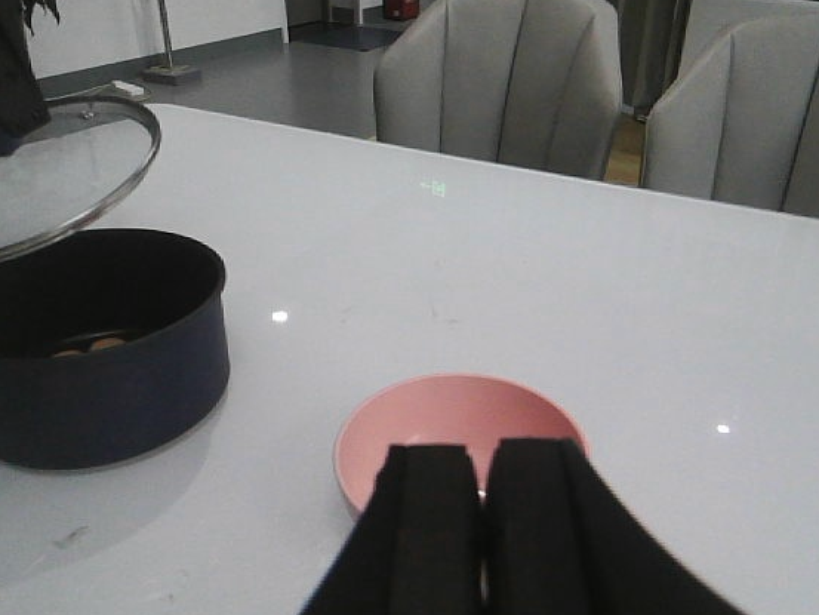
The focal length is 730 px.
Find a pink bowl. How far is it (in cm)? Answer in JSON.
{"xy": [471, 411], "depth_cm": 43.5}
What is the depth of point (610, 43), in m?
1.26
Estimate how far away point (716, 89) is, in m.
1.18
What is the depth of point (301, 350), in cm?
56.1
